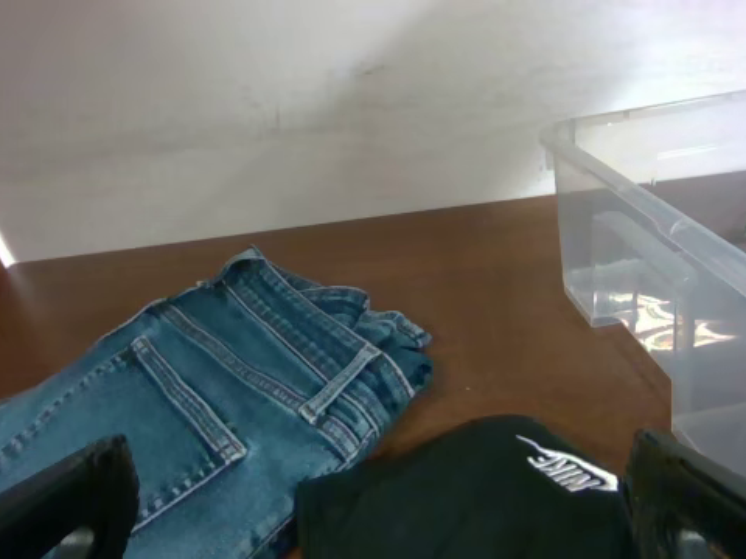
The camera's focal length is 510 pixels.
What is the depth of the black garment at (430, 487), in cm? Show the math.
Actual size ≈ 15.1 cm
Edges: (299, 487), (614, 487)
Apparent size = 614 - 299 = 315 px
Depth = focal length * actual size / apparent size = 510 * 15.1 / 315 = 24.4 cm
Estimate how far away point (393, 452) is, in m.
0.309
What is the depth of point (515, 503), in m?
0.220
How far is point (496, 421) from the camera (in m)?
0.268
